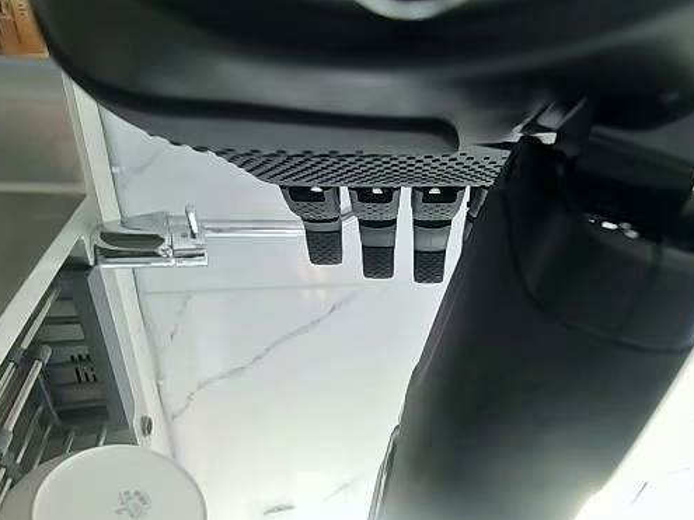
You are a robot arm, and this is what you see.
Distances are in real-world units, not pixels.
Input: The spot at (383, 480) from the spot at (299, 174), distance? Answer in a sentence.
Output: The spot at (299, 174) lies at a distance from the spot at (383, 480) of about 7 cm.
Input: How much distance lies between the spot at (25, 519) and the spot at (337, 96), point to point? Answer in a sentence.
Output: The 3D distance between the spot at (25, 519) and the spot at (337, 96) comes to 45 cm.
Input: Depth comparison between the spot at (596, 226) and the spot at (383, 480): which is farther? Answer in a sentence.
Output: For the spot at (596, 226) versus the spot at (383, 480), the deeper object is the spot at (383, 480).
Input: How far away does the spot at (337, 96) sit from the point where this was shot? Answer in a sentence.
Output: The spot at (337, 96) is at a depth of 6 cm.
Input: How far off is the spot at (419, 265) from the spot at (596, 226)? Answer in a sentence.
Output: The distance separating the spot at (596, 226) and the spot at (419, 265) is roughly 15 cm.
Input: Which one's further back, the spot at (299, 174) or the spot at (419, 265)? Answer in a sentence.
Output: Of the spot at (299, 174) and the spot at (419, 265), the more remote from the camera is the spot at (419, 265).
Input: Range to the spot at (354, 161)? Answer in a sentence.
Output: The distance from the camera to the spot at (354, 161) is 9 cm.
Input: distance camera the spot at (25, 519)
Answer in a sentence.
Output: The spot at (25, 519) lies at roughly 36 cm from the camera.
